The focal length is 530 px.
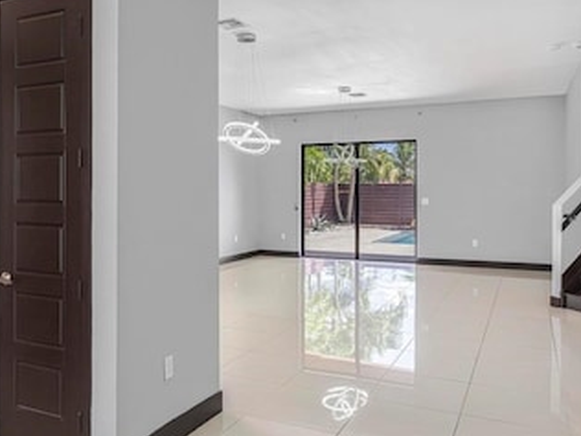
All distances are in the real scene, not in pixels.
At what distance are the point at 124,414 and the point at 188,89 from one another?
1764mm

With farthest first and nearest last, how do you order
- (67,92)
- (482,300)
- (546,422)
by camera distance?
(482,300) → (546,422) → (67,92)

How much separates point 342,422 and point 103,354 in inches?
60.6

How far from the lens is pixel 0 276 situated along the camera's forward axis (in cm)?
284

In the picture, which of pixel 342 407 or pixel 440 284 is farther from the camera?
pixel 440 284

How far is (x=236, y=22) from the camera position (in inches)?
198

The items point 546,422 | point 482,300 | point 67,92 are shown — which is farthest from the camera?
point 482,300

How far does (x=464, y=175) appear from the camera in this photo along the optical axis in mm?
9620

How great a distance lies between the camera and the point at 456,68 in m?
7.02

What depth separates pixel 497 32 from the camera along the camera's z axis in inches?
215

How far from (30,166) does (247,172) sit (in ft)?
26.4

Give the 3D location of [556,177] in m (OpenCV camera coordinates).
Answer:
(4.41, -0.69, 9.11)

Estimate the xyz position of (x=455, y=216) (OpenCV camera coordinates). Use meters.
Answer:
(2.92, -0.05, 9.71)

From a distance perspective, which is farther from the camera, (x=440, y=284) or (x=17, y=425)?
(x=440, y=284)

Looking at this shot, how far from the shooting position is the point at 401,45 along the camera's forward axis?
19.3 ft

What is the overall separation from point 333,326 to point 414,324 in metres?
0.85

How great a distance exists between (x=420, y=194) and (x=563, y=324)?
4489 millimetres

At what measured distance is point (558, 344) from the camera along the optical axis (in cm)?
500

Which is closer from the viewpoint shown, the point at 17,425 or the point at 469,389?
the point at 17,425

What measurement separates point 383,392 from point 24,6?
3287mm

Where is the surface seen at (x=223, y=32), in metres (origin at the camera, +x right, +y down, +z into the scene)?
(-0.69, -1.91, 5.37)

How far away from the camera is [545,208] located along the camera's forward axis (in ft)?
30.0

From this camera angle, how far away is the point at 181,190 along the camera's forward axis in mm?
3011
